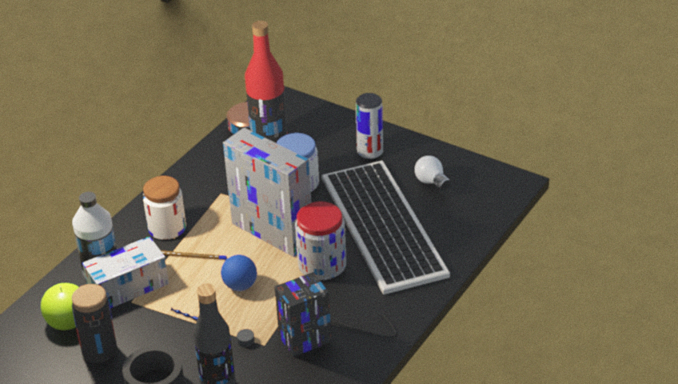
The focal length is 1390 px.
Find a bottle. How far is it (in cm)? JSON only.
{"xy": [213, 340], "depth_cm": 224.4}
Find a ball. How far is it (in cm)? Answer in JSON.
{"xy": [238, 273], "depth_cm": 249.7}
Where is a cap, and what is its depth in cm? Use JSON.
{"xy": [245, 338], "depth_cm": 242.7}
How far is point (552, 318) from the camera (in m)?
3.49
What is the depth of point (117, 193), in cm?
393.7
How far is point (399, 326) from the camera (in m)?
2.46
